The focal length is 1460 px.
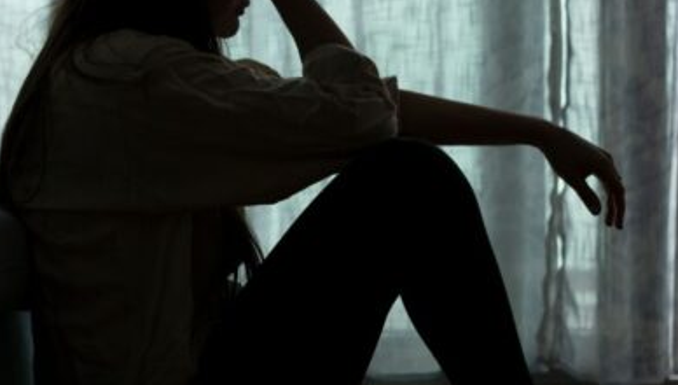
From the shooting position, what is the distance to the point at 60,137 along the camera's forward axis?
1541 millimetres

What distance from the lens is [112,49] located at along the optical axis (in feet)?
5.02

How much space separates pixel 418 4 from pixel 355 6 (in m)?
0.12

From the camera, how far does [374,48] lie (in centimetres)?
275

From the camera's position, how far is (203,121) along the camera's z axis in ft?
4.89

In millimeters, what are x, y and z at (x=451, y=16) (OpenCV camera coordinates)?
(211, -329, 2753)

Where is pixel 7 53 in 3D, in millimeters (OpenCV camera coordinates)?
(-641, -269, 2815)

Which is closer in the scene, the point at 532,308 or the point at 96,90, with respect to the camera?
the point at 96,90

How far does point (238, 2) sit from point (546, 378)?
1.30m

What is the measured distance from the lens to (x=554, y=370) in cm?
277

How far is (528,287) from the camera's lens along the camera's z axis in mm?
2769

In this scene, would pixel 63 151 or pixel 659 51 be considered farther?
pixel 659 51

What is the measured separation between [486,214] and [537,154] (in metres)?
0.15

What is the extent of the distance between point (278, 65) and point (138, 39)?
1237mm

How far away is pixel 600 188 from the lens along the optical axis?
2765mm

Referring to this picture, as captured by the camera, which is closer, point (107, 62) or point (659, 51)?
point (107, 62)

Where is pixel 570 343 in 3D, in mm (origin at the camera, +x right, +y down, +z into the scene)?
(434, 284, 2758)

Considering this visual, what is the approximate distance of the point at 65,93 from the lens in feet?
5.05

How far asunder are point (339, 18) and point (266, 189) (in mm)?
1278

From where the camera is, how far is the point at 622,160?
2.72 metres

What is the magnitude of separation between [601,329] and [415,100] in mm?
1054
